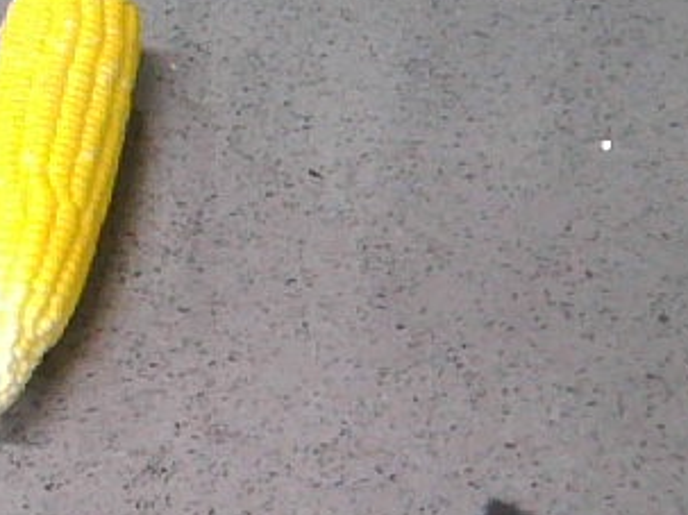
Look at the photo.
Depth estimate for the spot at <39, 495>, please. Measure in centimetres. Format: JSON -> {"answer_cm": 31.0}
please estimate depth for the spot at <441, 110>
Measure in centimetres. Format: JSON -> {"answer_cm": 43.3}
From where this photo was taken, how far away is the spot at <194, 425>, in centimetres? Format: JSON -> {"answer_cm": 33.0}
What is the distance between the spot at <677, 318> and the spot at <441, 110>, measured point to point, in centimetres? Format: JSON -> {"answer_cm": 11.9}
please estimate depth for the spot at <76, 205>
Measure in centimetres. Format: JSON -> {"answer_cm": 34.1}
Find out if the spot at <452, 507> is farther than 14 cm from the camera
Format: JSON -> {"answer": true}
